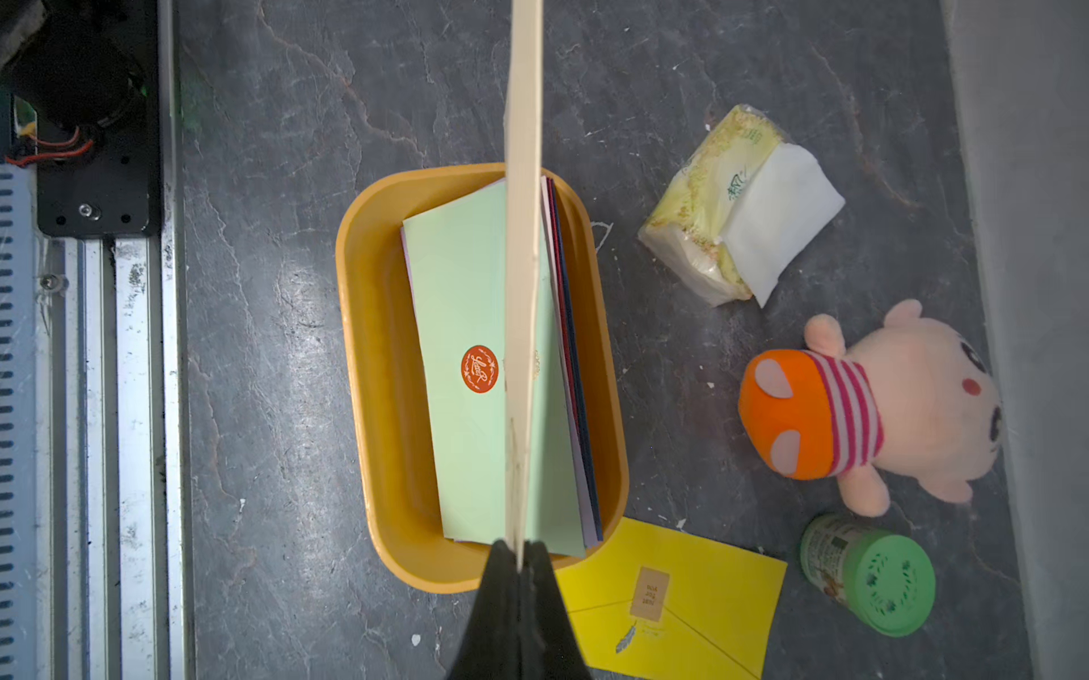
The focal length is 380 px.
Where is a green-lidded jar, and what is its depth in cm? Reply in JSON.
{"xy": [872, 578], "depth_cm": 28.3}
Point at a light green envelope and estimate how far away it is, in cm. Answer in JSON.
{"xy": [459, 295], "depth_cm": 26.4}
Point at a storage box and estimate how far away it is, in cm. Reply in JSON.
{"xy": [365, 353], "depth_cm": 24.8}
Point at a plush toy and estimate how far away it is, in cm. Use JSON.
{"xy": [872, 405], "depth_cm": 26.9}
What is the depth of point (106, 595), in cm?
26.3
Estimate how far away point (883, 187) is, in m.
0.365
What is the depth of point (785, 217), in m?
0.304
